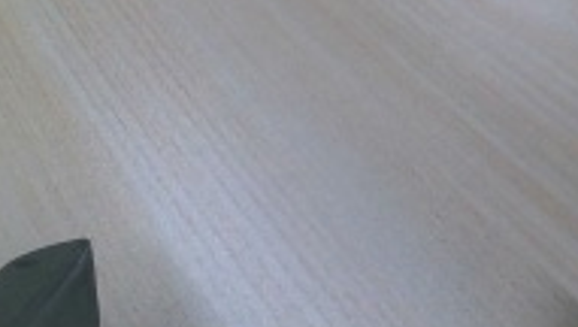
What's the camera's distance to the spot at pixel (152, 146) in centimeters?
=> Maybe 12.6 cm.
What's the depth to the spot at pixel (116, 304) in centimeters?
=> It's roughly 10.7 cm from the lens.
Quick one: depth of the spot at pixel (518, 116) in centimeters?
=> Approximately 12.9 cm.
the camera and the spot at pixel (219, 301) less than 8 cm apart? Answer yes or no.
=> no
Please tell me the depth of the spot at pixel (204, 146) as seen from the camera. Use centimeters.
=> The depth is 12.6 cm.
Using depth, how far is the spot at pixel (152, 146) from the spot at pixel (204, 146) in centimeters?
=> They're about 1.0 cm apart.
